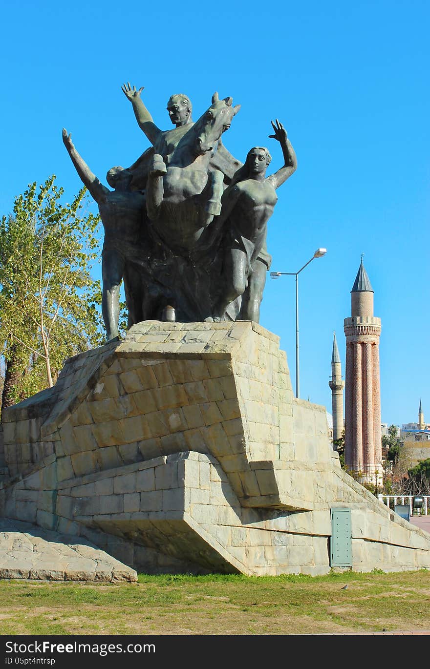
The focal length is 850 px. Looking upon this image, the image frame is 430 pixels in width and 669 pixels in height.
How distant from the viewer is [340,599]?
1078 centimetres

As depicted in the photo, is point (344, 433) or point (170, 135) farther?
point (344, 433)

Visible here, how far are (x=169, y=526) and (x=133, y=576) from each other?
84 centimetres

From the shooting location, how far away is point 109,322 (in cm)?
1410

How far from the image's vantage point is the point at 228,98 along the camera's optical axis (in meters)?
14.4

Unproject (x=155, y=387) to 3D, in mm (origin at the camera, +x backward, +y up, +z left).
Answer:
(-12391, -777, 862)

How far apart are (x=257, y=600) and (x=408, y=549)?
6.00m

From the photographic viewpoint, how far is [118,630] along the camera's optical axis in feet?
26.9

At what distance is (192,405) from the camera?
12281 mm

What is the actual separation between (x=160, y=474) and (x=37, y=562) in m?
2.11

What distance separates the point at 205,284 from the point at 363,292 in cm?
6542

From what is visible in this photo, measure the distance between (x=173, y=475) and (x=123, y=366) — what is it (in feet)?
5.72

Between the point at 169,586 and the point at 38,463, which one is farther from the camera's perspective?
the point at 38,463

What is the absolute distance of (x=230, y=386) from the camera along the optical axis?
1196 centimetres

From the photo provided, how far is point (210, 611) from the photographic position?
31.1 ft

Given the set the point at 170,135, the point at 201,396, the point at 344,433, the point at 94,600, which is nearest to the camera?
the point at 94,600

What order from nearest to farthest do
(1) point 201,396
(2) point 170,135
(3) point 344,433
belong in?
(1) point 201,396 < (2) point 170,135 < (3) point 344,433

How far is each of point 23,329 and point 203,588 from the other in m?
17.4

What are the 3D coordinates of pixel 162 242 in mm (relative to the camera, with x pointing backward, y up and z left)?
(-14453, 1560, 890)

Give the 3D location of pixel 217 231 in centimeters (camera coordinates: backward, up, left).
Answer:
(-1380, 167, -4)

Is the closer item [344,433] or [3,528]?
[3,528]

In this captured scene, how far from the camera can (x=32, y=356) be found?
3012 cm
